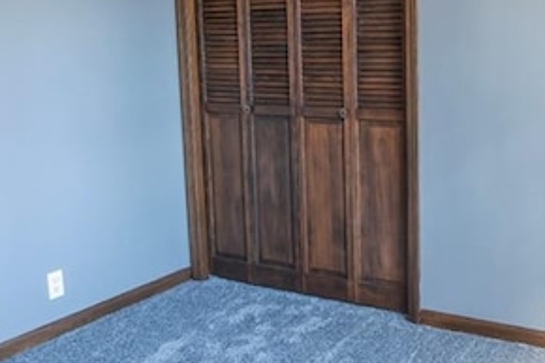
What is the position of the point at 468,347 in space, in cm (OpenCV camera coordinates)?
(85, 72, 295)

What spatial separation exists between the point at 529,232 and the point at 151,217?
198cm

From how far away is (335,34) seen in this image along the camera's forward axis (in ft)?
10.8

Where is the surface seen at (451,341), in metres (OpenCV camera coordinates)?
(0.79, 0.71, 3.02)

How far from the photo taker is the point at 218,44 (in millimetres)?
3777

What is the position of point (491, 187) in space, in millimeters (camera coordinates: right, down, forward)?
(948, 27, 2906)

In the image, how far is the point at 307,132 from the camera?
350 centimetres

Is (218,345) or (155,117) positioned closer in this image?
(218,345)

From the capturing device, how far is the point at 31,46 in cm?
318

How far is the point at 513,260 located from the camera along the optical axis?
2904 millimetres

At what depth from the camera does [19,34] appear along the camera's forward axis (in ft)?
10.3

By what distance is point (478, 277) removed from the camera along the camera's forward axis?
9.92 ft

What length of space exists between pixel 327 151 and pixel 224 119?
0.69 m

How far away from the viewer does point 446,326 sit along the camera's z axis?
10.3ft

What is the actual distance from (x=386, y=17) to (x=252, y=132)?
100cm

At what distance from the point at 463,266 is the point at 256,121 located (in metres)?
1.34

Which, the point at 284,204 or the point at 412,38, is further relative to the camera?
the point at 284,204

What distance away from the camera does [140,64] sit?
12.1ft

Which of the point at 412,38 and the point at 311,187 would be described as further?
the point at 311,187

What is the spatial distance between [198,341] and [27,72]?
139cm

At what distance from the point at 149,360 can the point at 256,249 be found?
945mm
